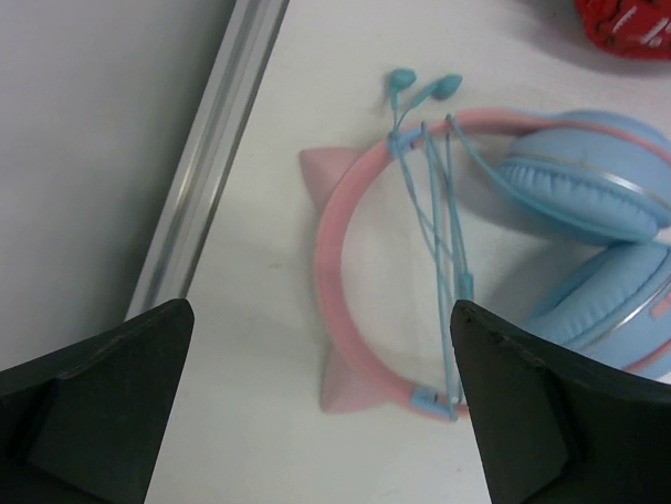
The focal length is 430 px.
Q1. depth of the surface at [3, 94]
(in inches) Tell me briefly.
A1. The surface at [3, 94] sits 10 in from the camera.

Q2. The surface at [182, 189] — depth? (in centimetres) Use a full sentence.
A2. Relative to the camera, the surface at [182, 189] sits at a depth of 31 cm.

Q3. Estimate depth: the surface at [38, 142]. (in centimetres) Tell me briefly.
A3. The depth of the surface at [38, 142] is 27 cm.

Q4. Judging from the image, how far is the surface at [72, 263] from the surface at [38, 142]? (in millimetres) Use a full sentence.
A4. The segment joining the surface at [72, 263] and the surface at [38, 142] has a length of 100 mm.

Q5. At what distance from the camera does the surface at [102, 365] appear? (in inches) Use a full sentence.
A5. The range from the camera to the surface at [102, 365] is 4 in.

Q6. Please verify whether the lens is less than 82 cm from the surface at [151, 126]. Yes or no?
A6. Yes.

